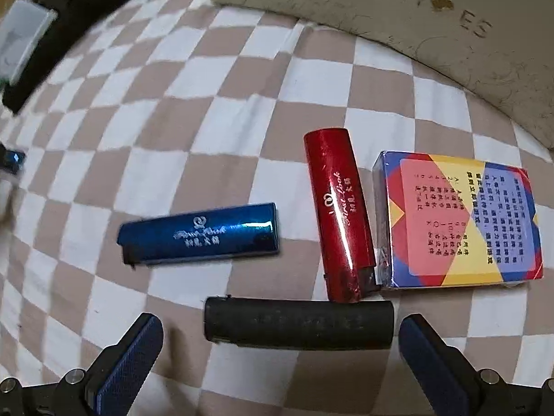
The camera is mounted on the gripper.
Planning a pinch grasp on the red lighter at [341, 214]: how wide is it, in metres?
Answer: Somewhere near 0.022 metres.
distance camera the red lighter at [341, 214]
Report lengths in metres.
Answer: Maybe 0.117 metres.
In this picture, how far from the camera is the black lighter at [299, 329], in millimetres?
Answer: The camera is 108 millimetres from the black lighter at [299, 329].
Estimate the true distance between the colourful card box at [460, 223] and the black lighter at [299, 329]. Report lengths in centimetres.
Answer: Straight line: 8.1 centimetres.
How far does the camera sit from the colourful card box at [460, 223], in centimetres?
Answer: 10.2 centimetres or so.
